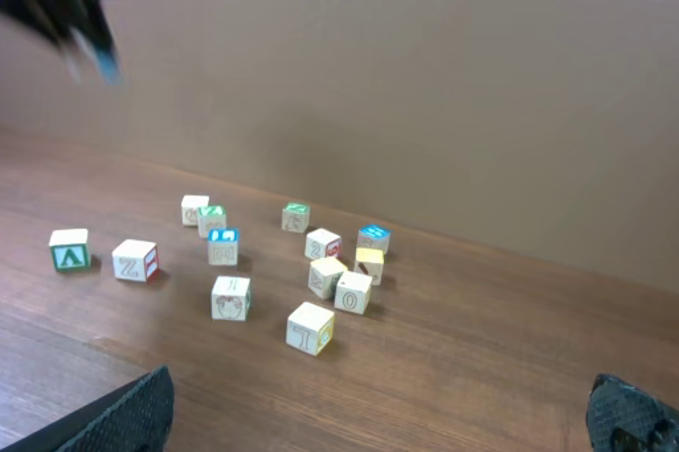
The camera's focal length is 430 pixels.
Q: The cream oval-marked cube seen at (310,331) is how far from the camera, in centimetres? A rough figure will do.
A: About 36 centimetres.
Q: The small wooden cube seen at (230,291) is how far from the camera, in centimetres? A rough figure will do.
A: About 38 centimetres.
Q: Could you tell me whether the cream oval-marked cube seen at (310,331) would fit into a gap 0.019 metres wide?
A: no
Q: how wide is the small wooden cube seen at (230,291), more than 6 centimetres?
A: no
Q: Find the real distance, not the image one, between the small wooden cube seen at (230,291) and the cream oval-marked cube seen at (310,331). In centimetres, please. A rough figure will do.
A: ~9 centimetres
